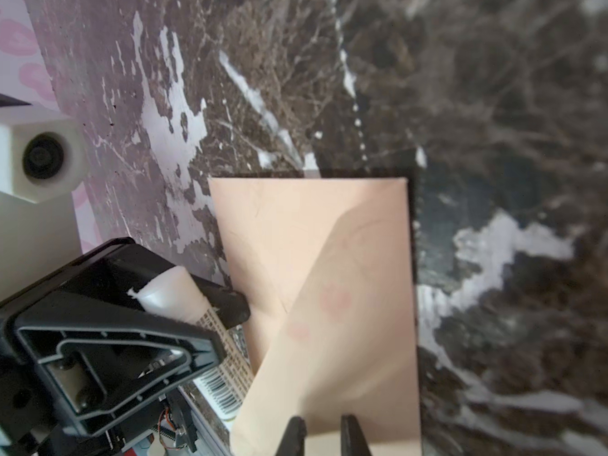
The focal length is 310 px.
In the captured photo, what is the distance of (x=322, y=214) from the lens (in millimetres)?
96

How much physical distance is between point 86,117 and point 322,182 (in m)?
0.394

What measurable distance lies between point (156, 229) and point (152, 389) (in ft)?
0.507

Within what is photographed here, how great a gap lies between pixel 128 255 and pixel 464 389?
171mm

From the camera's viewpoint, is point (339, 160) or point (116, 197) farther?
point (116, 197)

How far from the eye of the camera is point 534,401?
0.063m

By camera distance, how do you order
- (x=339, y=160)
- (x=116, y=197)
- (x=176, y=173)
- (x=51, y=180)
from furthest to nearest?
(x=116, y=197), (x=176, y=173), (x=51, y=180), (x=339, y=160)

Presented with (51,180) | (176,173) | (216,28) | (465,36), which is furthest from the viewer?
(176,173)

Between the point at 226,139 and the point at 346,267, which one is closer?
the point at 346,267

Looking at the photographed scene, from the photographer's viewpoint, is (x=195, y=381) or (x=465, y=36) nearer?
(x=465, y=36)

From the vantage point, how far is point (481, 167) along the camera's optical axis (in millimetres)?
59

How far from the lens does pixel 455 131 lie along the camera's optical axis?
61 mm

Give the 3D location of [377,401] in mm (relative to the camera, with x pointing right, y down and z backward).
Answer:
(23, 51, -94)

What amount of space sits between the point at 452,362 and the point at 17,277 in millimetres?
185

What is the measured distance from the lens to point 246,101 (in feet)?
0.376

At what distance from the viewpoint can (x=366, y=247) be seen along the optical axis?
84 mm

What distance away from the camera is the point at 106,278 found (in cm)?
16.9

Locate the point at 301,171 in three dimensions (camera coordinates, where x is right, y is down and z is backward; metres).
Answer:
(-0.001, -0.017, -0.101)

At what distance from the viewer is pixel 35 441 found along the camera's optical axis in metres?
0.145

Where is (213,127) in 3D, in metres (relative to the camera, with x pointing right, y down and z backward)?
(-0.040, -0.042, -0.140)

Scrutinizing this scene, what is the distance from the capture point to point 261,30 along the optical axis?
3.87 inches

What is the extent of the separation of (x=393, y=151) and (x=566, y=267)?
1.60 inches

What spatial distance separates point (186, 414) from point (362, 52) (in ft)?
1.377
